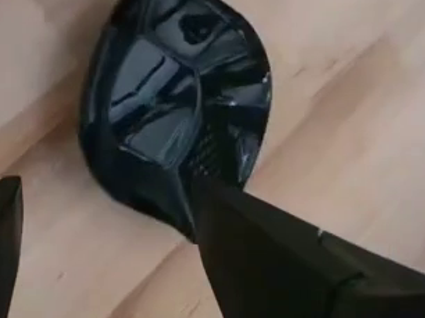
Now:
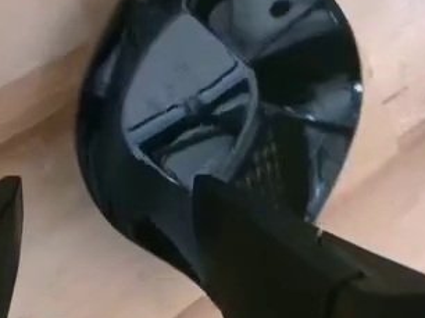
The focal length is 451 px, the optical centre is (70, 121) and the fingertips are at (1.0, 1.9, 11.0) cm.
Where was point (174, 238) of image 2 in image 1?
[155, 199]
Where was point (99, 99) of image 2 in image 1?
[91, 107]
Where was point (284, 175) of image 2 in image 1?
[219, 151]
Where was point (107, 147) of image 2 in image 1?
[101, 146]
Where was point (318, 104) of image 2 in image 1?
[238, 95]
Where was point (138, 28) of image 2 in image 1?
[113, 50]
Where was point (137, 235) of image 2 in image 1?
[132, 200]
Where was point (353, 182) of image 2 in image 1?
[274, 145]
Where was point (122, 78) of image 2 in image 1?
[106, 88]
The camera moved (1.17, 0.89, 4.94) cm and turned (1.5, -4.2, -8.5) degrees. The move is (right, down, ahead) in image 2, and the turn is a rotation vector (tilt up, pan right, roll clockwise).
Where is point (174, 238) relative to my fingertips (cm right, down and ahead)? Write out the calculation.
In image 1: (155, 199)
Lens distortion: small
With the camera's turn undone = (155, 199) rotated by (-1.5, 4.2, 8.5) degrees = (176, 227)
Disparity in y = 227 − 238 = -11 px
Pixels from centre = 227 − 121 = 106 px
Depth = (focal length × move down − pixels from centre × move ahead) / disparity = (451 × 0.89 − 106 × 4.94) / (-11) = (401.39 − 523.64) / (-11) = -122.25 / (-11) = 11.1 cm
Right of the camera = (x − centre x) × depth / focal length = (174 − 70) × 11.1 / 451 = 2.6 cm
Down from the camera = (y − centre y) × depth / focal length = (238 − 121) × 11.1 / 451 = 2.9 cm
Offset = (right, down, depth) − fingertips = (2.6, 2.9, 11.1) − (1.0, 1.9, 11.0) = (1.6, 1.0, 0.1) cm
Between the fingers? maybe
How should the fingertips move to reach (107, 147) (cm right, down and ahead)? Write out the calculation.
In image 1: (101, 146)
Lens distortion: small
With the camera's turn undone = (101, 146) rotated by (-1.5, 4.2, 8.5) degrees = (129, 165)
Disparity in x = 129 − 107 = 22 px
Pixels from centre = 129 − 70 = 59 px
Depth = (focal length × move right − pixels from centre × move ahead) / disparity = (451 × 1.17 − 59 × 4.94) / 22 = (527.67 − 291.46) / 22 = 236.21 / 22 = 10.7 cm
Right of the camera = (x − centre x) × depth / focal length = (107 − 70) × 10.7 / 451 = 0.9 cm
Down from the camera = (y − centre y) × depth / focal length = (147 − 121) × 10.7 / 451 = 0.6 cm
Offset = (right, down, depth) − fingertips = (0.9, 0.6, 10.7) − (1.0, 1.9, 11.0) = (-0.1, -1.3, -0.3) cm
Between the fingers? maybe
